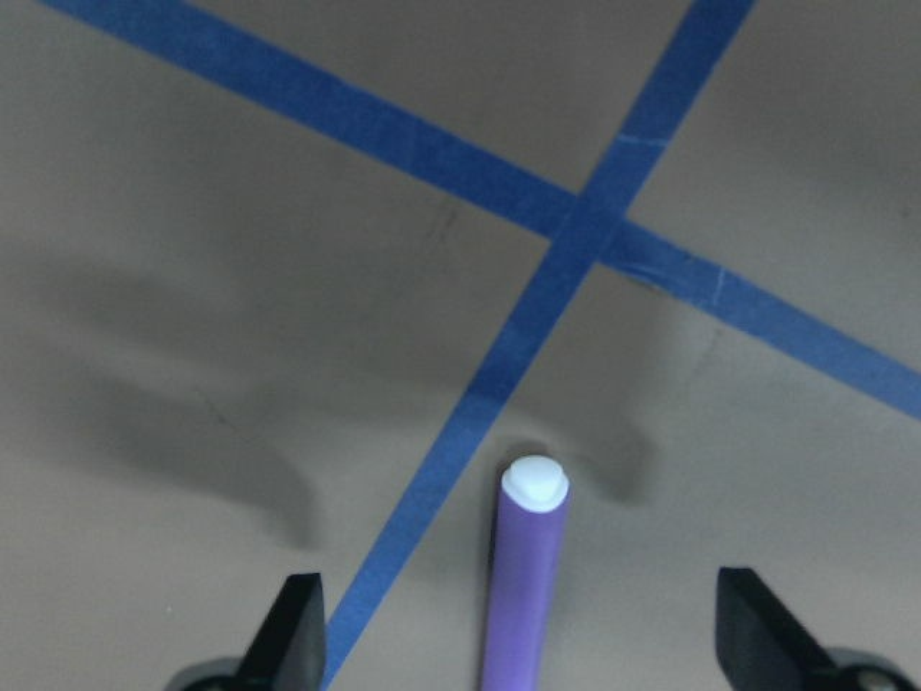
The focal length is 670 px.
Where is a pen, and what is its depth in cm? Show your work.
Location: (521, 575)
Opposite edges: (491, 571), (554, 577)
Size in pixels = √((554 − 491)² + (577 − 571)²) = 63 px
True size ≈ 1.5 cm
Depth = focal length × true size ÷ size in pixels = 670 × 1.5 ÷ 63 = 16.0 cm
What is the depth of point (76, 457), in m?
0.145
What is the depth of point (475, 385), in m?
0.146
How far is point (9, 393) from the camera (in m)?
0.137
